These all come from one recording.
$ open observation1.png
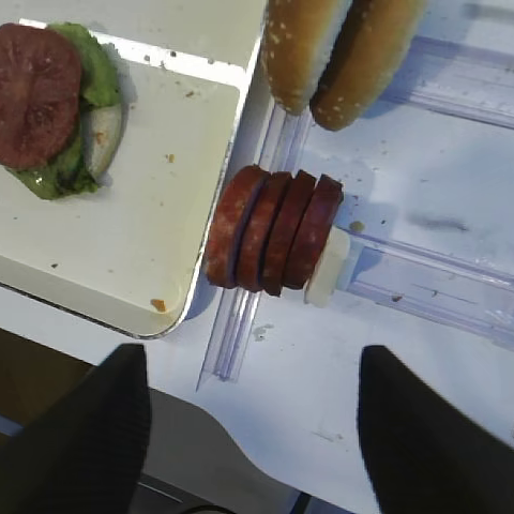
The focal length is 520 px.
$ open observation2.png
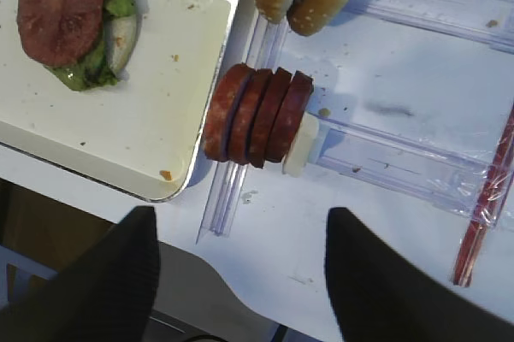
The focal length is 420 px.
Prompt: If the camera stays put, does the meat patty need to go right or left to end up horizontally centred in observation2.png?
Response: Right.

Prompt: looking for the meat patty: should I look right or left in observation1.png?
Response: Left.

